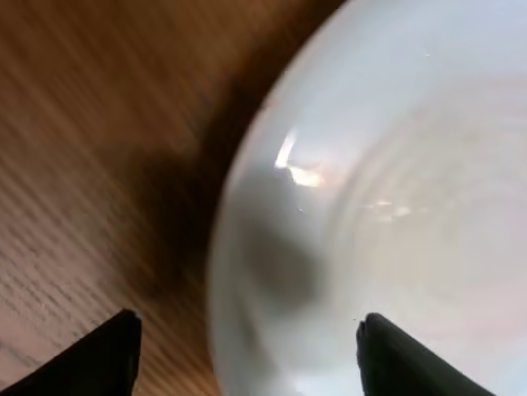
Q: Is the plate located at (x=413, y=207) on the left or right of the gripper as seen in the photo?
A: right
Q: The plate: how far above or below the gripper axis, as the wrist camera sees it in cm?
A: up: 2.0
Q: I want to know how far the plate is from the camera. (Unit: cm) Just the number.
A: 11.4
